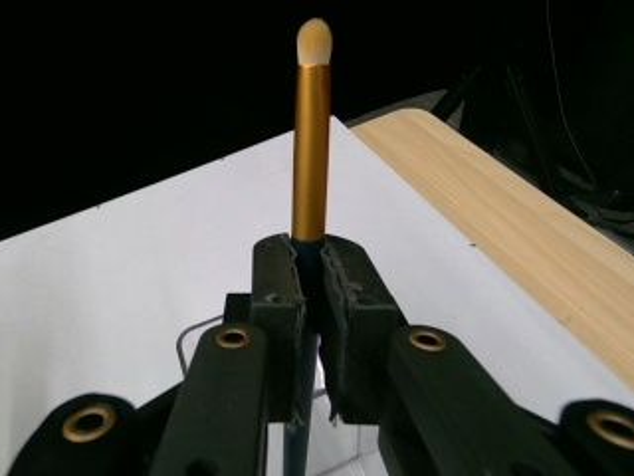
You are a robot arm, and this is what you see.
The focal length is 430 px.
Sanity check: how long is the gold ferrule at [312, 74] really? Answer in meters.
Around 0.036 m.
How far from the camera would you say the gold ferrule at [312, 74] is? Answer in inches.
Around 3.4 in.
